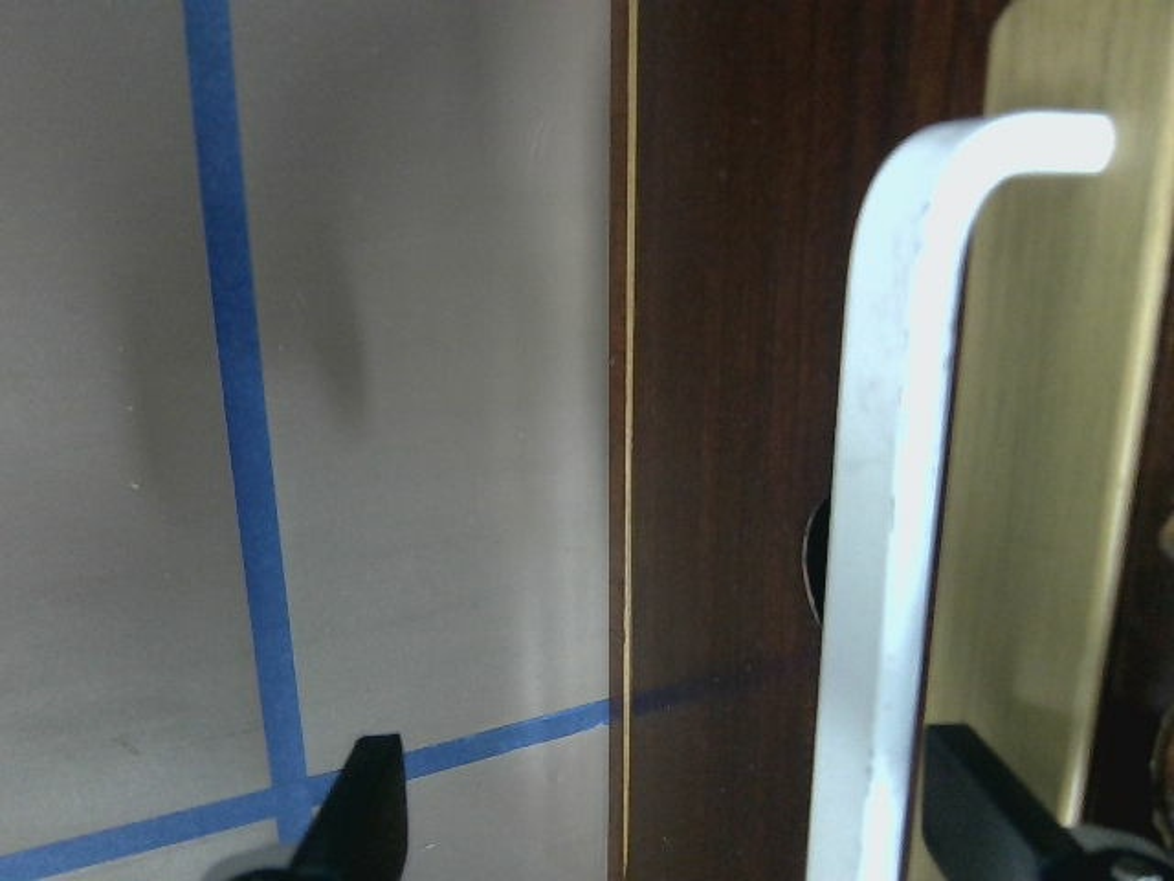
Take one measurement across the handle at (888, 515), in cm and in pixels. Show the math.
True size: about 9.8 cm
Edges: (813, 774), (1007, 114)
Apparent size = sqrt((1007 - 813)^2 + (774 - 114)^2) = 688 px
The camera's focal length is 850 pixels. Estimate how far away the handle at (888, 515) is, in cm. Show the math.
Depth = focal length * true size / apparent size = 850 * 9.8 / 688 = 12.1 cm
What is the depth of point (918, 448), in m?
0.112
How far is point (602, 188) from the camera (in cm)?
25.4
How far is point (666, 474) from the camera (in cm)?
24.1
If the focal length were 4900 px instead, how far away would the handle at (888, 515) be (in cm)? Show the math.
Depth = focal length * true size / apparent size = 4900 * 9.8 / 688 = 69.8 cm
